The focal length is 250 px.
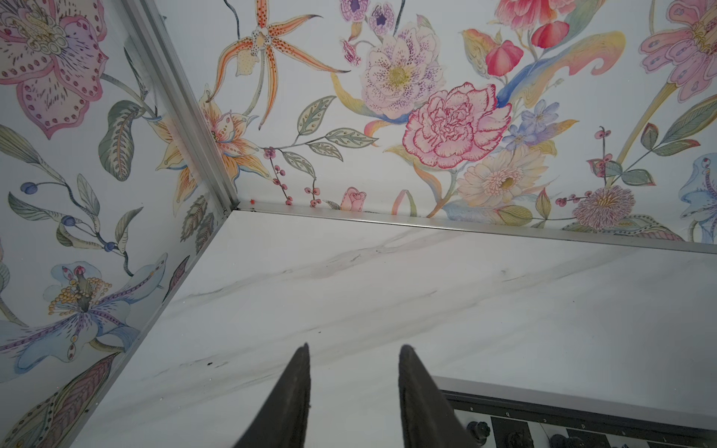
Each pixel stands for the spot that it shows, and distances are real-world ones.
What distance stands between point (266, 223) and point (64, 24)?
0.336m

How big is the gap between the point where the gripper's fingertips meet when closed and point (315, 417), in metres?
0.246

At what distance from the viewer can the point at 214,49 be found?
0.376 m

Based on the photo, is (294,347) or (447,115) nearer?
(294,347)

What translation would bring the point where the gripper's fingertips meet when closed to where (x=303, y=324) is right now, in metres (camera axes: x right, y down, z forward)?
(-0.071, 0.088, 0.257)

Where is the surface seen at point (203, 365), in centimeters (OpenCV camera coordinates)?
(-19.1, 17.5, 31.9)

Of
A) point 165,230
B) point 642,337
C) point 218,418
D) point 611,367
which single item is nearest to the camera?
point 218,418

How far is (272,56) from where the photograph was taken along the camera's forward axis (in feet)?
1.224

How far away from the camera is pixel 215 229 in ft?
1.804

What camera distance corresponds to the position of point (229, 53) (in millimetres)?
377

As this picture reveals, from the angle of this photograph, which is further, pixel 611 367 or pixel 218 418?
pixel 611 367

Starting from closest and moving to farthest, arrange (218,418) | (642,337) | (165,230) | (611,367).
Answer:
(218,418)
(611,367)
(642,337)
(165,230)

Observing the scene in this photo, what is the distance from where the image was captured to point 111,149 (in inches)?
13.28

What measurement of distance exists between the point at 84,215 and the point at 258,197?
10.87 inches

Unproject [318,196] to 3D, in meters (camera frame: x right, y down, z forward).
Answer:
(-0.076, -0.041, 0.529)

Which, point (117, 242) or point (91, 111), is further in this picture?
point (117, 242)

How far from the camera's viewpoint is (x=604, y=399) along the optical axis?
282 mm

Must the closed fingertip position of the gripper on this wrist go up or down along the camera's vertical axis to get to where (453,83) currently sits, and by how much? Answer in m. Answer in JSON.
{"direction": "up", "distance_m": 0.233}

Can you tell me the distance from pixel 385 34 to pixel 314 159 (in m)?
0.220

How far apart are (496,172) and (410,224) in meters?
0.171

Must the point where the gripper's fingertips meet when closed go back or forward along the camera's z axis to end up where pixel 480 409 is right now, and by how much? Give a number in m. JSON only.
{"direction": "forward", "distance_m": 0.168}

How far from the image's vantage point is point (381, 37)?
0.341m

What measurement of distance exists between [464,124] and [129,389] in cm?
56.3

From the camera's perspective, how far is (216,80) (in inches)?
15.98

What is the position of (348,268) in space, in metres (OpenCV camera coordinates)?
(-0.010, 0.078, 0.413)

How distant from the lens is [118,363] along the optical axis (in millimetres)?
369

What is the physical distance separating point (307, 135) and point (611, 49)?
432mm
